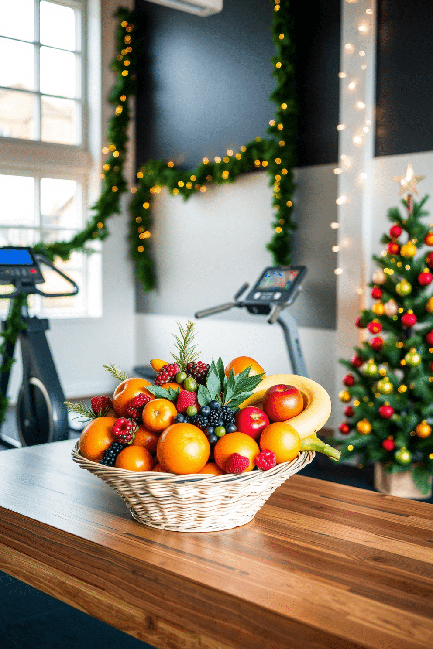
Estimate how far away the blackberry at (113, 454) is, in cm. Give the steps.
Endpoints: (99, 462), (127, 443)
Real span ≈ 5.8 cm
Span in pixels = √((127 - 99)² + (462 - 443)²) = 34 px
Focal length ≈ 630 px
Distance = focal length · real span / span in pixels = 630 · 5.8 / 34 = 107.5 cm
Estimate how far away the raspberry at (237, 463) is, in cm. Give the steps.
Endpoints: (225, 463), (249, 463)
Real span ≈ 3.7 cm
Span in pixels = 249 - 225 = 24 px
Distance = focal length · real span / span in pixels = 630 · 3.7 / 24 = 97.1 cm
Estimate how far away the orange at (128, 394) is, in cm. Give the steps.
Endpoints: (113, 407), (150, 382)
Real span ≈ 8.3 cm
Span in pixels = √((150 - 113)² + (407 - 382)²) = 45 px
Distance = focal length · real span / span in pixels = 630 · 8.3 / 45 = 116.2 cm
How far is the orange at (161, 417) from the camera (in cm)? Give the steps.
Endpoints: (142, 414), (177, 414)
Real span ≈ 6.0 cm
Span in pixels = 177 - 142 = 35 px
Distance = focal length · real span / span in pixels = 630 · 6.0 / 35 = 108.0 cm
